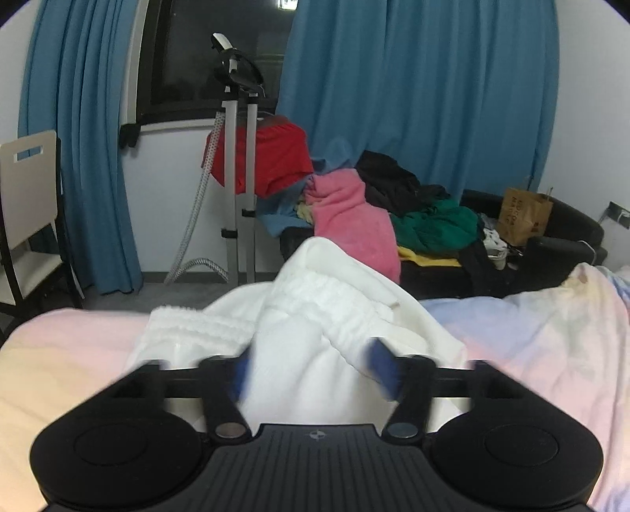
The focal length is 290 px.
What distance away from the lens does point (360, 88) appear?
1.222 meters

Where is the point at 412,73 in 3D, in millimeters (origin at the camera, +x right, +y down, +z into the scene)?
(476, -1024, 1202)

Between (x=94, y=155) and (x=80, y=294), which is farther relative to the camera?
(x=80, y=294)

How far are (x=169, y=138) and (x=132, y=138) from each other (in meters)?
0.207

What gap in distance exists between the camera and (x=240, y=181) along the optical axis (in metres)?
1.054

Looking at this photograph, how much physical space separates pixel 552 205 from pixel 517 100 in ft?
2.224

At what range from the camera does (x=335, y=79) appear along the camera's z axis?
1168 mm

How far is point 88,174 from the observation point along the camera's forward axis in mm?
1106

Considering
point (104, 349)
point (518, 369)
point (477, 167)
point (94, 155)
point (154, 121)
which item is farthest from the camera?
point (477, 167)

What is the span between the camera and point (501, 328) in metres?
0.389

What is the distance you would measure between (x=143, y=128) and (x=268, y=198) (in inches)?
31.62

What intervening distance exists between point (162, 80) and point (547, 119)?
7.743 ft

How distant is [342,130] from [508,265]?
1.025 meters

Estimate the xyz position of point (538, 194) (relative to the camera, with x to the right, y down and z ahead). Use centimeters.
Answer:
(124.5, -44.6, 128.6)

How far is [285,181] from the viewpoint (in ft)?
3.571

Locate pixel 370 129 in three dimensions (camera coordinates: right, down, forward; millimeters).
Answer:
(258, -719, 1337)

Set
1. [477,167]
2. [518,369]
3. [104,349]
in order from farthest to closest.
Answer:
1. [477,167]
2. [518,369]
3. [104,349]

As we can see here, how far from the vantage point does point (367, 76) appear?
1.186 metres

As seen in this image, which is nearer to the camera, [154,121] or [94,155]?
[94,155]

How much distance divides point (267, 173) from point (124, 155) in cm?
89.7

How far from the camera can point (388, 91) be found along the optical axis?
1.258 m

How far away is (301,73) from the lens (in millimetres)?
1117

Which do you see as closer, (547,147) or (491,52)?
(491,52)
